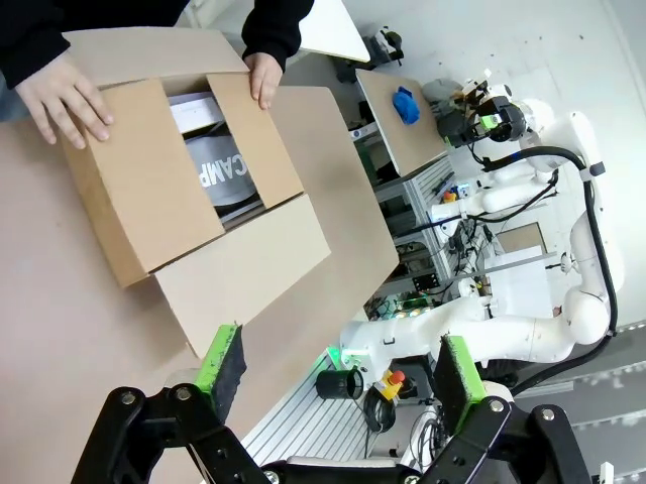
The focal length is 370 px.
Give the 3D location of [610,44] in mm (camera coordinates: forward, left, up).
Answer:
(2004, -2384, 1685)

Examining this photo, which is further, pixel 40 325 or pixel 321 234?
pixel 321 234

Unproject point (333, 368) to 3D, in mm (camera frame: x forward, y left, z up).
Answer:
(973, -29, -334)

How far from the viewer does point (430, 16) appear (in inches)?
104.00

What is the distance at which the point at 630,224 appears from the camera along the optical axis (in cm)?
243.7

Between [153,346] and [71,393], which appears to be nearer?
[71,393]

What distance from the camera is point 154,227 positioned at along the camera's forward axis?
41.2cm

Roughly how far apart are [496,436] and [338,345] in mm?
946

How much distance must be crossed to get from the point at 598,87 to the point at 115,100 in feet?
10.87

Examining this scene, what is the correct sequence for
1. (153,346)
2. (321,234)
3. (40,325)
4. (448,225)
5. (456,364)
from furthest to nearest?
(448,225)
(321,234)
(153,346)
(40,325)
(456,364)

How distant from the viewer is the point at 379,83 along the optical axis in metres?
1.82

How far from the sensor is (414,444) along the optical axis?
1.03 m

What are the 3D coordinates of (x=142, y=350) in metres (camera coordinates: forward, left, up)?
(0.461, 0.255, -0.146)

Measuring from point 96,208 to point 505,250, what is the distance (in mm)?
2570

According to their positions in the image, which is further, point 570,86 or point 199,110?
point 570,86

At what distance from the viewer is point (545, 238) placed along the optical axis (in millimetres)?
2822

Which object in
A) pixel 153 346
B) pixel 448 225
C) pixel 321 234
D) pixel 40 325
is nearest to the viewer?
pixel 40 325

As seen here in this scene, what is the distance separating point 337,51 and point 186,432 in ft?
4.45

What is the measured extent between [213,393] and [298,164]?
0.78 m

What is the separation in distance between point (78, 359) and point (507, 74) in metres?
3.27

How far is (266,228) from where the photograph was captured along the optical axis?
0.57 metres

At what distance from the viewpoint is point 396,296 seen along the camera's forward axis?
2.33 metres

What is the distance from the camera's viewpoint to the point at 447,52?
272.2cm
